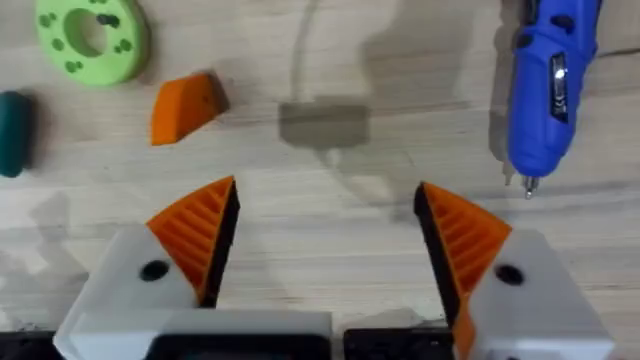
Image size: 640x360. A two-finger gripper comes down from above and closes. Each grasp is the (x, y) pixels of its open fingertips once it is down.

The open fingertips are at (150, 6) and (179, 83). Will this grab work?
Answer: No

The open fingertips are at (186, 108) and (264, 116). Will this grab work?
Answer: No

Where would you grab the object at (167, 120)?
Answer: [[154, 71], [199, 148]]

